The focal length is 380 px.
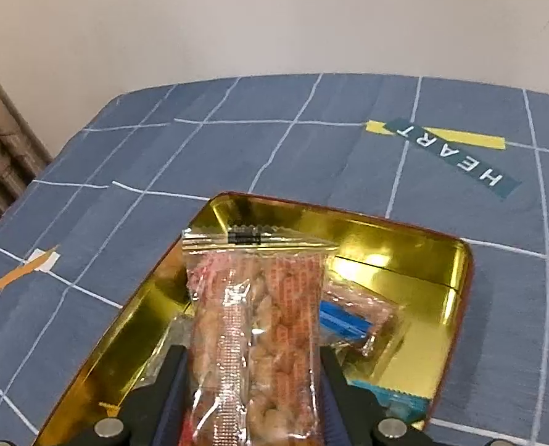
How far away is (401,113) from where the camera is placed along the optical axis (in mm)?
359

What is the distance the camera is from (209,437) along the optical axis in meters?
0.087

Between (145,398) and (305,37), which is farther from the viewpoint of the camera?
(305,37)

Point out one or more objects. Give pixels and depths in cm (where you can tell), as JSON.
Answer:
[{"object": "shiny gold tin tray", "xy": [403, 248], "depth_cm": 21.0}, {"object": "crinkly clear peanut packet", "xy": [257, 351]}]

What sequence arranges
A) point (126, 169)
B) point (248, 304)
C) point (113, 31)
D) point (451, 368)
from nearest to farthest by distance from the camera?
1. point (248, 304)
2. point (451, 368)
3. point (126, 169)
4. point (113, 31)

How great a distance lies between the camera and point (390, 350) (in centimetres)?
20.1

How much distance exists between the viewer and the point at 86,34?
55.9 centimetres

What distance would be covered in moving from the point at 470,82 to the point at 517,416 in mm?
354

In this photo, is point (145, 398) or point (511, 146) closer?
point (145, 398)

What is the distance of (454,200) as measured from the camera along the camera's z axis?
266mm

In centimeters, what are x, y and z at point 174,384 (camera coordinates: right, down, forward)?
(-2.6, 4.2, 8.9)

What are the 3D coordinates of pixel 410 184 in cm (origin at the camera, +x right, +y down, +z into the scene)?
(10.9, -3.2, 28.9)

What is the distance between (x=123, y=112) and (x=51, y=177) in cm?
16.0

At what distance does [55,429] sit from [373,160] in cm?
31.2

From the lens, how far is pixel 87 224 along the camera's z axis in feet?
1.191

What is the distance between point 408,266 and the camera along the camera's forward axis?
0.220 meters

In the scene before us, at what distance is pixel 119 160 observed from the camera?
450 mm

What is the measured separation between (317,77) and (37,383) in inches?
17.68
